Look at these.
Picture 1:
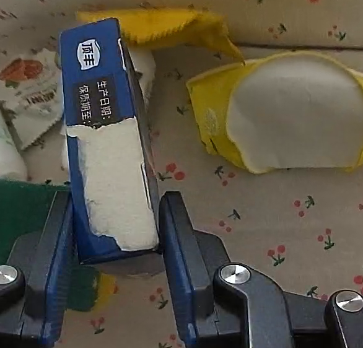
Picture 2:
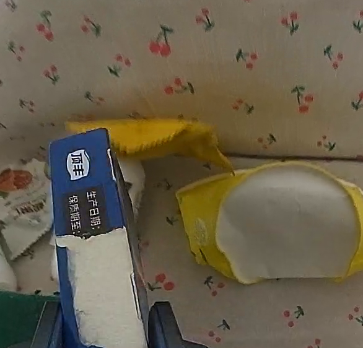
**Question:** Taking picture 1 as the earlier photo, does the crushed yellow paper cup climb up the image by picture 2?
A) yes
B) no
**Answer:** B

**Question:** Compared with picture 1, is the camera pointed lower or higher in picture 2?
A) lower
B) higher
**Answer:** B

